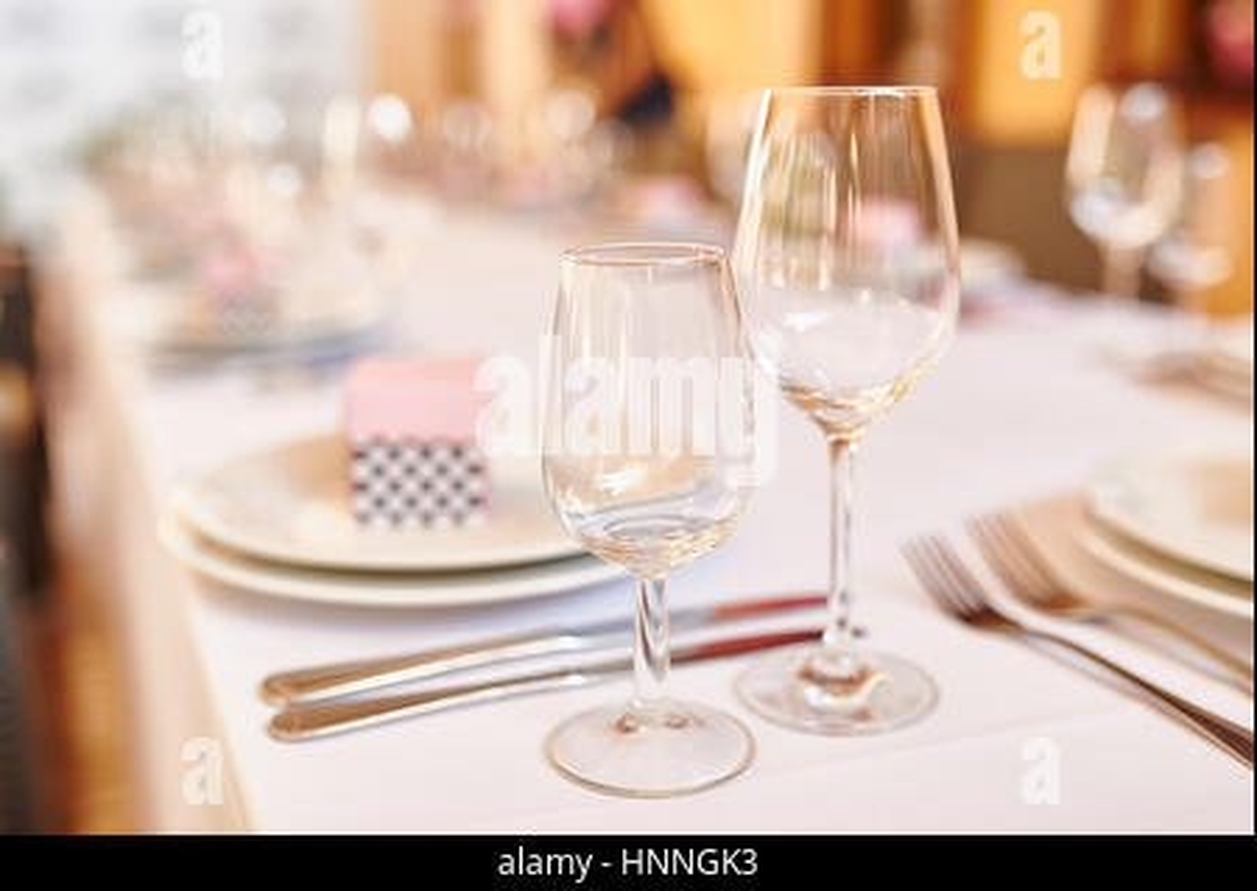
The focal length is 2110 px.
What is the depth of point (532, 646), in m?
0.891
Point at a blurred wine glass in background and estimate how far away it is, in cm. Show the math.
Pixel: (1124, 177)
Edge pixels: (1118, 294), (1132, 87)
Size in the image = sqrt((1132 - 1118)**2 + (294 - 87)**2) = 207 px
Real size ~ 15.6 cm
Depth = focal length * real size / size in the image = 2110 * 15.6 / 207 = 159.0 cm
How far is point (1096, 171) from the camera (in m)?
1.602
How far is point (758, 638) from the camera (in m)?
0.914
